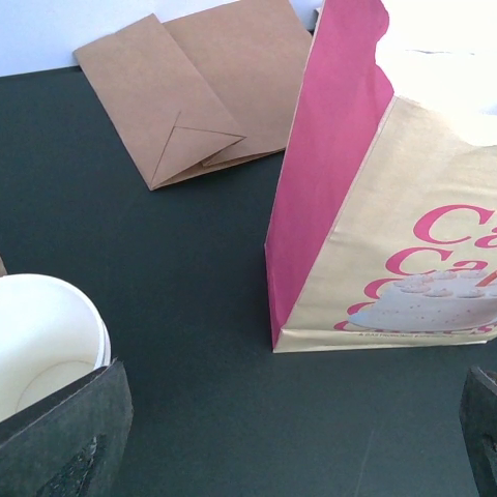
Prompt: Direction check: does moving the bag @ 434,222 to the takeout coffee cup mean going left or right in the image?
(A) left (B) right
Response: A

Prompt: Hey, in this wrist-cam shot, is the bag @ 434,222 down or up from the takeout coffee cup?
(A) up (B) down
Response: A

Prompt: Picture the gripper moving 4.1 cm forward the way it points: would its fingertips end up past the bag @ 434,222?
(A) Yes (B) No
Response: B

